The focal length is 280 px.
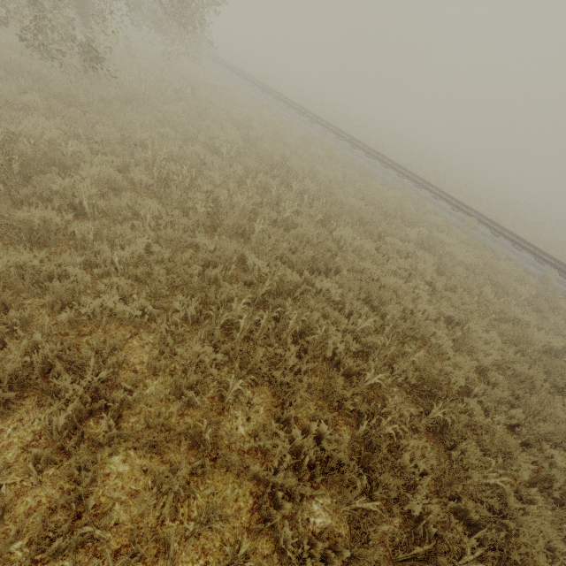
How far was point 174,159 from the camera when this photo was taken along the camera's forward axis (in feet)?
25.6

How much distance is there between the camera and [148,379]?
3.49 meters

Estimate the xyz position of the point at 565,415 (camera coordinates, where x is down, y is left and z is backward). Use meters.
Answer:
(2.46, -5.26, -5.27)

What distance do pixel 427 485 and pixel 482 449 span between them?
4.13ft

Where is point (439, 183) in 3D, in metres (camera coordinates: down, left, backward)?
(-7.02, -11.01, -19.97)

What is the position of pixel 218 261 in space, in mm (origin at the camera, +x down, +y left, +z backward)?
(-398, 1178, -5199)

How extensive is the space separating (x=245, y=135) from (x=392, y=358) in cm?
1113

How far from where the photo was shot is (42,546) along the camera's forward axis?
205 centimetres

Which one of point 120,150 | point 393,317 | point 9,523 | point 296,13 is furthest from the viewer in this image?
point 296,13

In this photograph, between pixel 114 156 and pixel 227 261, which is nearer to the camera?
pixel 227 261

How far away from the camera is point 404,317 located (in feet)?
20.9

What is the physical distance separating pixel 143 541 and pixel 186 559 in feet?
1.37

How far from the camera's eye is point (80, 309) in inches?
140

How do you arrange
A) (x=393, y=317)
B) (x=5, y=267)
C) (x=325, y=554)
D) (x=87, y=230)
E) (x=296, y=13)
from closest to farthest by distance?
(x=325, y=554)
(x=5, y=267)
(x=87, y=230)
(x=393, y=317)
(x=296, y=13)

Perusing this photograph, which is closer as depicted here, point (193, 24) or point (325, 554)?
point (325, 554)

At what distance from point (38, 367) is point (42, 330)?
1.83ft

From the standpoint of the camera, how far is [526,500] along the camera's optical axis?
4.17 metres

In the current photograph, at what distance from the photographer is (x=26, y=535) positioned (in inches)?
89.6

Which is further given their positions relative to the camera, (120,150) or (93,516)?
(120,150)

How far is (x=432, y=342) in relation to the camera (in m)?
5.89

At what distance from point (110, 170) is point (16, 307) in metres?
3.28

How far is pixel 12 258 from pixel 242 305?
9.05ft
